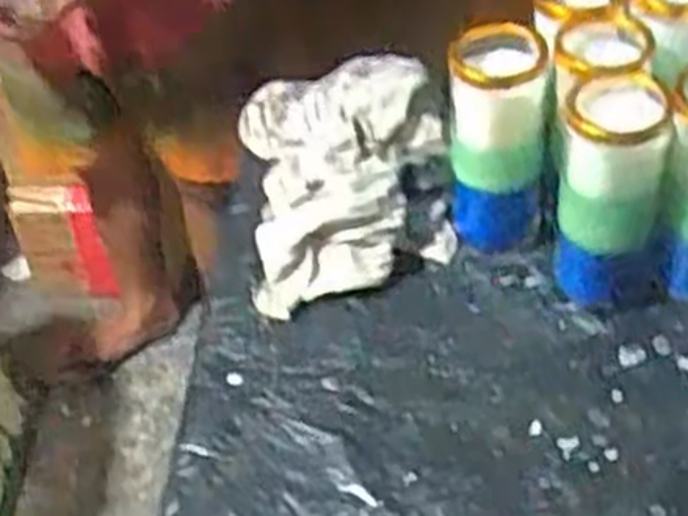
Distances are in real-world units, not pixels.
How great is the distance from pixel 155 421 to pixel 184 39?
69.9cm

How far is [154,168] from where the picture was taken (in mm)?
1520

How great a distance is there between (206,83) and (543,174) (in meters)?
0.657

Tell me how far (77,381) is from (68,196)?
1.086 feet

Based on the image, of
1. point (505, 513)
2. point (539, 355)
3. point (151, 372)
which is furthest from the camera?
point (151, 372)

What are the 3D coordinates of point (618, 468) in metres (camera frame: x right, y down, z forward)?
(0.192, 0.147, 0.795)

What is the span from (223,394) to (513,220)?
0.285 m

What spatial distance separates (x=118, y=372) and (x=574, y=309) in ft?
3.822

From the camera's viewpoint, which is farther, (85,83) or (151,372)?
(151,372)

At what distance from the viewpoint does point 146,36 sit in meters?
1.398

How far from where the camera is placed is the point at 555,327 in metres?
0.896

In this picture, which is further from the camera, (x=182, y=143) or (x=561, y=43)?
(x=182, y=143)

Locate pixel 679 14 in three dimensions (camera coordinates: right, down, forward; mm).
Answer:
(263, -191, 891)

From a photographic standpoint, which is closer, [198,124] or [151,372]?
[198,124]

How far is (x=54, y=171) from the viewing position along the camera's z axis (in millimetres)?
1840

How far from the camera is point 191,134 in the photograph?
146.6 centimetres

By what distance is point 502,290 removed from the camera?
0.927 metres

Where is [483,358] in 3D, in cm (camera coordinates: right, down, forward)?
(10.9, 7.8, 87.7)

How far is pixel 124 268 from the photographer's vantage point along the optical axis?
1.783 meters

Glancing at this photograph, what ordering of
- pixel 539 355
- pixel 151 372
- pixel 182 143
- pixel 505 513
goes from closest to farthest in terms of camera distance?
pixel 505 513, pixel 539 355, pixel 182 143, pixel 151 372

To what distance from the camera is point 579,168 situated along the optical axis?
0.823 m

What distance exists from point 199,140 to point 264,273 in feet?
1.894

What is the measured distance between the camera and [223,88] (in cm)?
143.8
